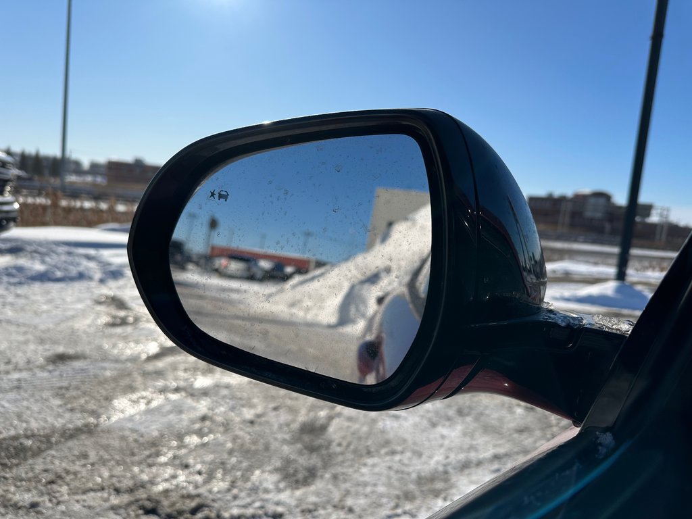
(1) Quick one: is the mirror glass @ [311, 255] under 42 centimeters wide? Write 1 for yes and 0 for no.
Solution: 1
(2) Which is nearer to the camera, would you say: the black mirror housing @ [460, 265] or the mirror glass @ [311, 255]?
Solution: The black mirror housing
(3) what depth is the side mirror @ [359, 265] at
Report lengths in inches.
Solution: 18.2 inches
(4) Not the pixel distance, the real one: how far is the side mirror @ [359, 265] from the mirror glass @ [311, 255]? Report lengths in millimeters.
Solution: 36 millimeters
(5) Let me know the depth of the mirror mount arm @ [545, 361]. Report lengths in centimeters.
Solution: 37.5 centimeters
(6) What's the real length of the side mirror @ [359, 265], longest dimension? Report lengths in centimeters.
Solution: 32.2 centimeters
